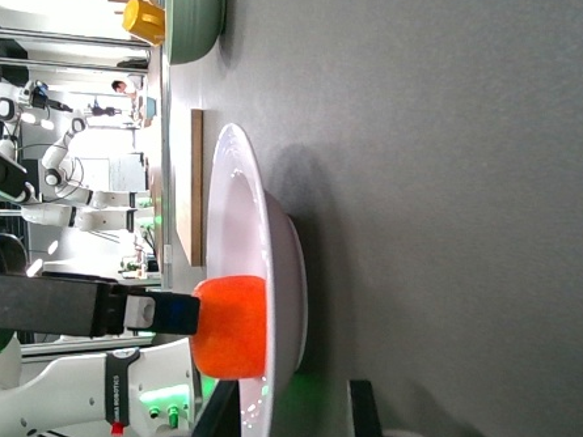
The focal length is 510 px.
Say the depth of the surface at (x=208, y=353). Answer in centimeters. Its depth is about 29.2 cm.
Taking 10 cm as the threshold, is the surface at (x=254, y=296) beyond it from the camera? Yes
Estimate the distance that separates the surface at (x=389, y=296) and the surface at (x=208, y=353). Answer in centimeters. The distance is about 14.1 cm.
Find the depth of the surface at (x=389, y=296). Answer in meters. That's 0.191 m.
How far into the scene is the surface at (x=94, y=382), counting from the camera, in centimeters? The camera is 81.8 cm from the surface at (x=94, y=382).
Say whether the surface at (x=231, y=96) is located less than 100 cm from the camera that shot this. Yes
